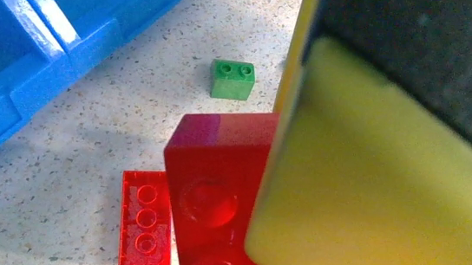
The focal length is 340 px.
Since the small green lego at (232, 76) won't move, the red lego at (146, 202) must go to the right in the image to meet it.
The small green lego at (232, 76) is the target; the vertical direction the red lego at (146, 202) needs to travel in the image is up.
